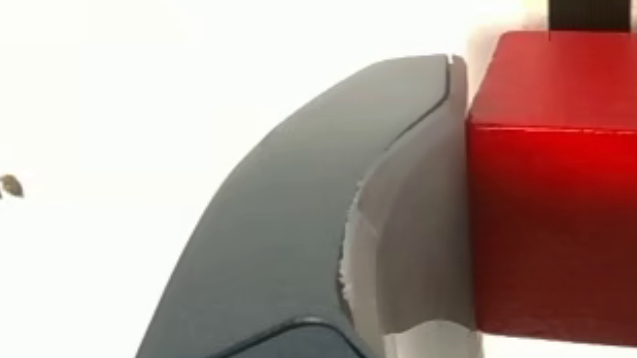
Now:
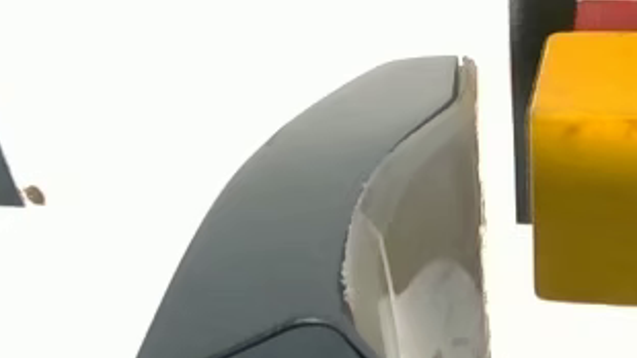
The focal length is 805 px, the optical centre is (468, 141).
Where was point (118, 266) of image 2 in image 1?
[103, 267]
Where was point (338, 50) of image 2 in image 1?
[343, 22]
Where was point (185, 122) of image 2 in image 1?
[172, 105]
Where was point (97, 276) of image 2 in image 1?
[81, 277]
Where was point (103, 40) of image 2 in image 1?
[79, 9]
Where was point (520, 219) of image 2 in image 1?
hidden
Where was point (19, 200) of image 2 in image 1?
out of view
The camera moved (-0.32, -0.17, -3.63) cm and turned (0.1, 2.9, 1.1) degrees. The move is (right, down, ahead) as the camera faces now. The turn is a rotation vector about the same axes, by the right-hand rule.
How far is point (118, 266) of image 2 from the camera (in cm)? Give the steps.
Same point in image 1: (103, 267)
Lens distortion: small
Without the rotation = (103, 267) rotated by (-0.1, -2.9, -1.1) degrees = (55, 279)
Shift in x = 55 - 118 = -63 px
Pixels from centre = 55 - 468 = -413 px
Depth = (focal length * move right - pixels from centre * move ahead) / shift = (805 * (-0.32) - (-413) * (-3.63)) / (-63) = (-257.6 - 1499.19) / (-63) = -1756.79 / (-63) = 27.9 cm
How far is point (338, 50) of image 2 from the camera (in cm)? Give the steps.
Same point in image 1: (343, 22)
Lens distortion: small
Without the rotation = (343, 22) rotated by (-0.1, -2.9, -1.1) degrees = (299, 25)
Shift in x = 299 - 338 = -39 px
Pixels from centre = 299 - 468 = -169 px
Depth = (focal length * move right - pixels from centre * move ahead) / shift = (805 * (-0.32) - (-169) * (-3.63)) / (-39) = (-257.6 - 613.47) / (-39) = -871.07 / (-39) = 22.3 cm
